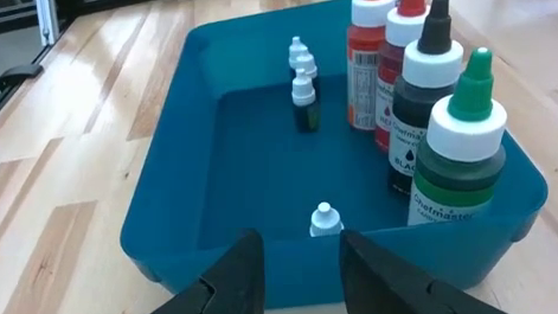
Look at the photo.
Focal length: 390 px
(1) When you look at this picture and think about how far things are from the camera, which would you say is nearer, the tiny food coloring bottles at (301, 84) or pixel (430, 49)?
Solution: Pixel (430, 49)
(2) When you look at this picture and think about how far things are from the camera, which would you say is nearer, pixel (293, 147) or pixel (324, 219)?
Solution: Pixel (324, 219)
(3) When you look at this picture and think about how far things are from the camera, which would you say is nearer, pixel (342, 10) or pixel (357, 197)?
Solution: Pixel (357, 197)
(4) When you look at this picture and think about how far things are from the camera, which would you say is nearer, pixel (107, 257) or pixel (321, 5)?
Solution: Pixel (107, 257)
